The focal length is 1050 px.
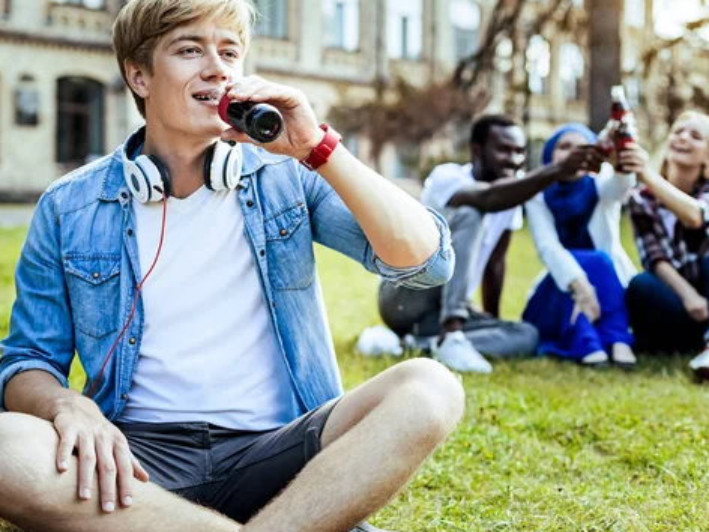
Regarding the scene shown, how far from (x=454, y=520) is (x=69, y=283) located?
4.91 feet

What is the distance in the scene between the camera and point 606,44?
14.3 m

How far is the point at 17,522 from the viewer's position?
2587mm

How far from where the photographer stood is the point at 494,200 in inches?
250

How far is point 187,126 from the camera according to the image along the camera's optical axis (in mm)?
3002

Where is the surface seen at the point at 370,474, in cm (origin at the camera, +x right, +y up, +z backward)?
(4, -51, -256)

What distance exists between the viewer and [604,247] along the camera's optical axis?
6.77m

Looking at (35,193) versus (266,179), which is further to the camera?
(35,193)

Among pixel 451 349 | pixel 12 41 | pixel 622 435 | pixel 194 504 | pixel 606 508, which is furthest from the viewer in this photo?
pixel 12 41

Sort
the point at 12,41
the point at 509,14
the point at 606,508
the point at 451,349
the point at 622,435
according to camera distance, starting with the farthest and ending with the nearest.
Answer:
1. the point at 12,41
2. the point at 509,14
3. the point at 451,349
4. the point at 622,435
5. the point at 606,508

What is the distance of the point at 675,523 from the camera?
3.40 metres

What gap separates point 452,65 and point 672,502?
35.1 m

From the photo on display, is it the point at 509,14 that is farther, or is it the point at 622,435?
the point at 509,14

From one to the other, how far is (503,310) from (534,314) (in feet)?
7.14

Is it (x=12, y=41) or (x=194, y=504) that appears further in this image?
(x=12, y=41)

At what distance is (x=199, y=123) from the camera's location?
2989mm

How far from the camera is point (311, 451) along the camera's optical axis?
280cm

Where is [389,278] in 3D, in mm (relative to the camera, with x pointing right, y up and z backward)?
(99, -36, -2929)

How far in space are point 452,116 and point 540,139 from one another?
12.0 m

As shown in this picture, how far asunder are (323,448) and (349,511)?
0.77ft

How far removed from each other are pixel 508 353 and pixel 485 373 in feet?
2.05

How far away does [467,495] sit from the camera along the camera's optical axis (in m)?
3.82

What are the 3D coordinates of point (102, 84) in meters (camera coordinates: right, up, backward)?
(-7.17, 5.16, -29.63)
